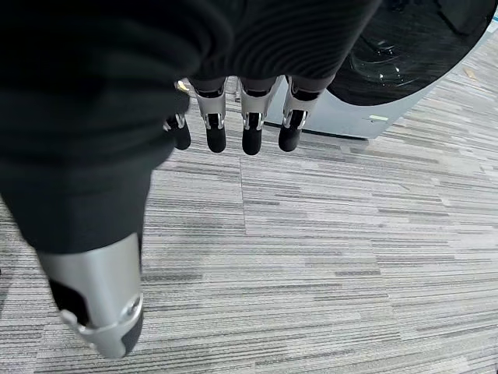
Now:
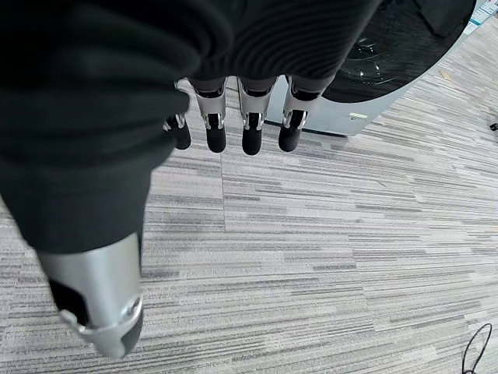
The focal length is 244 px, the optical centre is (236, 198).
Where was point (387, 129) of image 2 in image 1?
[410, 131]
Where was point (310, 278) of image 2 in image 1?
[333, 284]
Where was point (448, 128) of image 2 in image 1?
[475, 129]
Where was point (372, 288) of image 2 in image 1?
[398, 295]
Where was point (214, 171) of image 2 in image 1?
[234, 176]
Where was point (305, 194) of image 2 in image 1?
[325, 198]
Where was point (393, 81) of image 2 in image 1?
[414, 82]
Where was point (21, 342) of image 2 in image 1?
[58, 339]
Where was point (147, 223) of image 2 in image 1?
[171, 227]
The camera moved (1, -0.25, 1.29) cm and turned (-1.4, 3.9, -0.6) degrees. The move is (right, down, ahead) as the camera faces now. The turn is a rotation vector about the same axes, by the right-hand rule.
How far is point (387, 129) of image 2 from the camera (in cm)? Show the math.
In image 1: (410, 131)
Lens distortion: small
Without the rotation = (410, 131) rotated by (1.4, -3.9, 0.6) degrees = (388, 129)
Disparity in x = 388 − 387 = 1 px, too small to triangulate
Depth by eye ≈ 125.4 cm
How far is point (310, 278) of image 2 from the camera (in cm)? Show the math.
In image 1: (333, 284)
Lens distortion: small
Without the rotation = (333, 284) rotated by (1.4, -3.9, 0.6) degrees = (313, 276)
Disparity in x = 313 − 310 = 3 px, too small to triangulate
Depth by eye ≈ 73.1 cm
